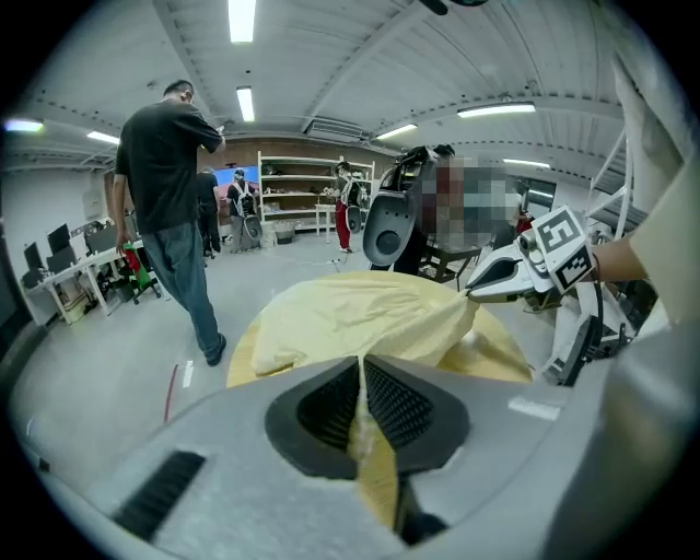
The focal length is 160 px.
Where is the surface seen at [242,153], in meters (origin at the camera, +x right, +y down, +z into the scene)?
(-2.806, -3.054, 3.001)

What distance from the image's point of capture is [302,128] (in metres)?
3.226

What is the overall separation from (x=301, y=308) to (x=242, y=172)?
338.1cm

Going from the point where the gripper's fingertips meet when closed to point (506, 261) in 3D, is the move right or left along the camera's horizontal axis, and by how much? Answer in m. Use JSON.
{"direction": "right", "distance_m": 0.234}

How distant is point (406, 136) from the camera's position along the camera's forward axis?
3.654m

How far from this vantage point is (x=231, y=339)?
1.110m

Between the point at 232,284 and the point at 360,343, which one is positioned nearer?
the point at 360,343

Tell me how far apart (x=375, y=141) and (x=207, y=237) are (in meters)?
4.965

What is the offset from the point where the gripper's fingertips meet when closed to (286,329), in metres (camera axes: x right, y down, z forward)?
(-0.149, 0.052, 0.199)

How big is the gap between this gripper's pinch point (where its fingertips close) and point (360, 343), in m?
0.194

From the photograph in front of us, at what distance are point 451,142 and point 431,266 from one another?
14.502 ft

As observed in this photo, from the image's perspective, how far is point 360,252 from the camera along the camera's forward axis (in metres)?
3.069

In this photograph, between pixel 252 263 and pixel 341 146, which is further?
pixel 341 146

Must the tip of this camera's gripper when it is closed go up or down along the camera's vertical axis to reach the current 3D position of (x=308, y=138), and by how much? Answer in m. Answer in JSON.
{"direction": "up", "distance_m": 3.816}

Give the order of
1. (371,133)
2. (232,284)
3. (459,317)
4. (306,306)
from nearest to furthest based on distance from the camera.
(459,317) → (306,306) → (232,284) → (371,133)

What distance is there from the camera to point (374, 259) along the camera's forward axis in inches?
40.19

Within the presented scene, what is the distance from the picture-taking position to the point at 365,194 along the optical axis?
4.525m

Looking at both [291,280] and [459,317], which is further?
[291,280]

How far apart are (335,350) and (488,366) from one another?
28.6 cm

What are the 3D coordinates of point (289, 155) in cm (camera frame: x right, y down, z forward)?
(-175.3, -318.9, 356.2)

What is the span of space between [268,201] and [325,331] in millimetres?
4418

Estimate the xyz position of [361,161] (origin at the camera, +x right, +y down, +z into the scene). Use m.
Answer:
(0.157, -3.566, 4.439)

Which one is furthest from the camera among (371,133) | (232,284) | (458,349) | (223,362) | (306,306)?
(371,133)

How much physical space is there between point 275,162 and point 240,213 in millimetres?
1879

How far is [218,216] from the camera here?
3.212 metres

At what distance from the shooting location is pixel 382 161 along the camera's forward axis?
471.6cm

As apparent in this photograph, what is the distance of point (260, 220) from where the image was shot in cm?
354.0
